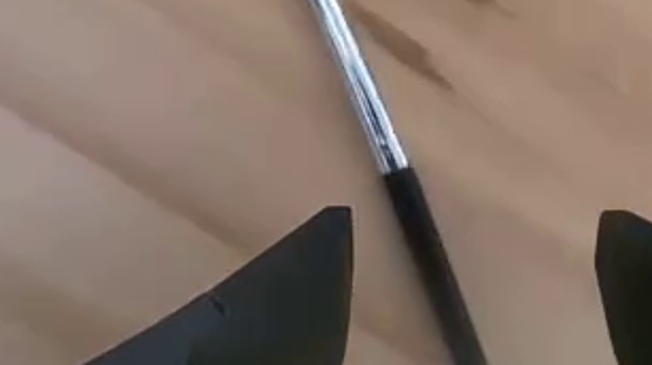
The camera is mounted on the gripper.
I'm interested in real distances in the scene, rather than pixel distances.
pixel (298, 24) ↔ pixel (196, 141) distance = 2.9 cm
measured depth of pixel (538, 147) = 13.9 cm
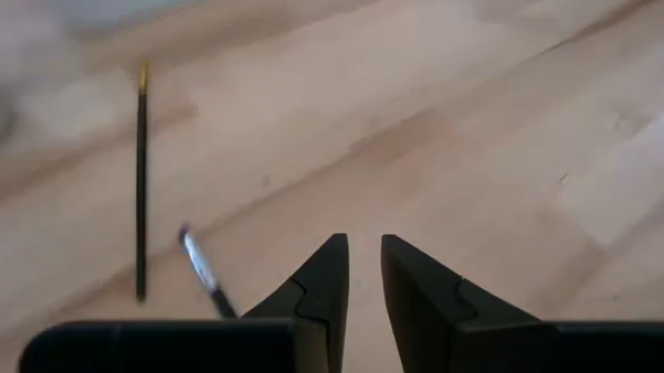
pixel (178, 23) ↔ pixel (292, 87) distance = 10.1 cm
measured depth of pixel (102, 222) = 18.6 cm
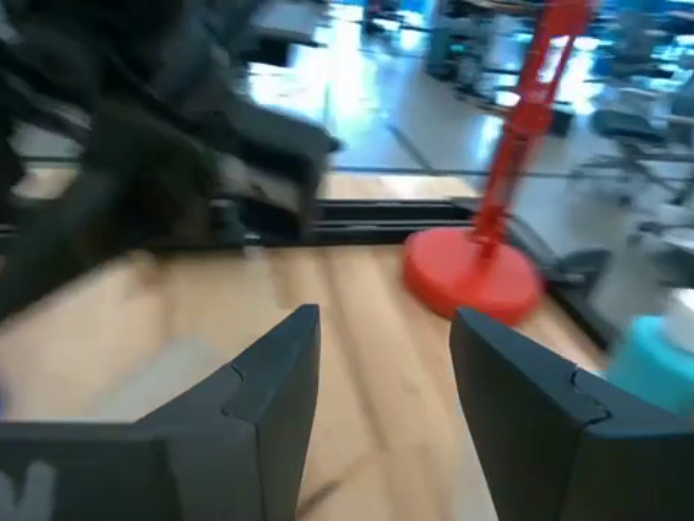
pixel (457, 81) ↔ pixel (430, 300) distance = 485.4 cm
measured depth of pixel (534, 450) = 6.9 cm
